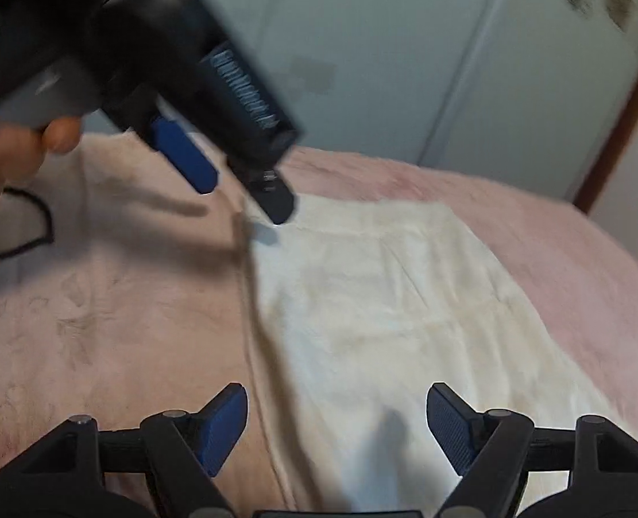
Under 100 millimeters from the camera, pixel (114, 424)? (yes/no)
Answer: no
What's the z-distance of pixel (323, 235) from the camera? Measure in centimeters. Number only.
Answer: 28.8
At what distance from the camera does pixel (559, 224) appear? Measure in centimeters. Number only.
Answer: 55.9
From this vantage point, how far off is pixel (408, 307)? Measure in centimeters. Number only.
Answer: 25.8
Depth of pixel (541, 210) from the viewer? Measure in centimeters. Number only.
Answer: 56.8
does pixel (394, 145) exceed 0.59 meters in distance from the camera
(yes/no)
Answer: yes
